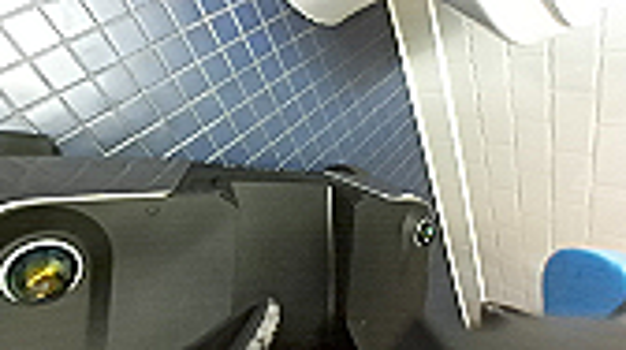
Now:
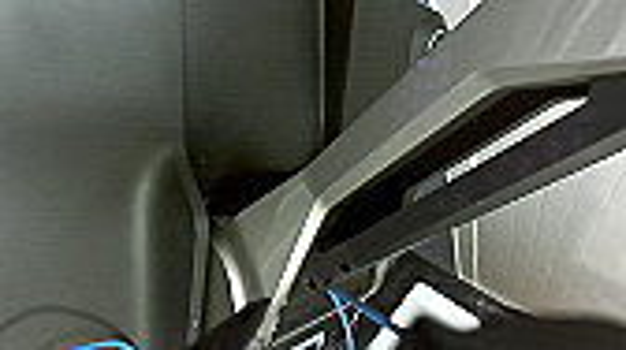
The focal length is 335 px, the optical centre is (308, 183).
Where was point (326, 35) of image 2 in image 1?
[333, 238]
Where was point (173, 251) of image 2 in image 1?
out of view
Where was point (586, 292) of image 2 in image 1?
out of view
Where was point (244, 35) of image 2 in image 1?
[272, 256]
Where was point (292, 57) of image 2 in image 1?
[308, 261]
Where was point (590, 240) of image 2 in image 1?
out of view
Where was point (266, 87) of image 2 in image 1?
[288, 288]
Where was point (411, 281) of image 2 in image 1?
out of view
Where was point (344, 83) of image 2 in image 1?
[348, 277]
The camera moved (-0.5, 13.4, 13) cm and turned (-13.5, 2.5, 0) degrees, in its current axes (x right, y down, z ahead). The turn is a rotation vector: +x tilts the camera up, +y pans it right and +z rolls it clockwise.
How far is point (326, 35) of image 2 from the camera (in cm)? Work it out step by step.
Match in image 1: (333, 238)
Lens distortion: small
Corrected for the turn = (333, 238) rotated by (13.5, -2.5, 0) degrees = (318, 158)
Disparity in y = 158 − 35 = 123 px
Pixels from centre = 158 − 183 = -25 px
Depth = (focal length × move down − pixels from centre × move ahead) ÷ disparity = (335 × 13.4 − (-25) × 13) ÷ 123 = (4489 − (-325)) ÷ 123 = 4814 ÷ 123 = 39.1 cm
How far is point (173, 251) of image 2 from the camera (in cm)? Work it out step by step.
Match in image 1: out of view, so can't triangulate
Depth by eye ≈ 26.4 cm
